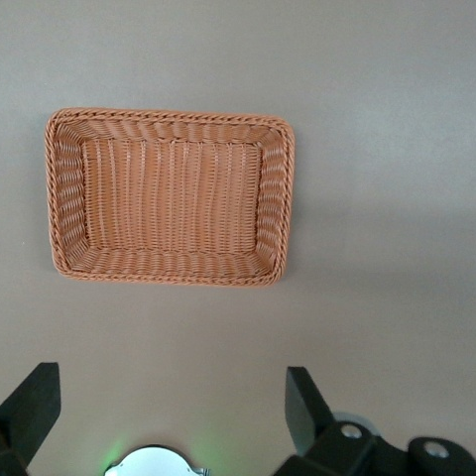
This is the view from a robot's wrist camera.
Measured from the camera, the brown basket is 0.604 m away.
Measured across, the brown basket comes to 0.242 m.
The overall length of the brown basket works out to 0.346 m.
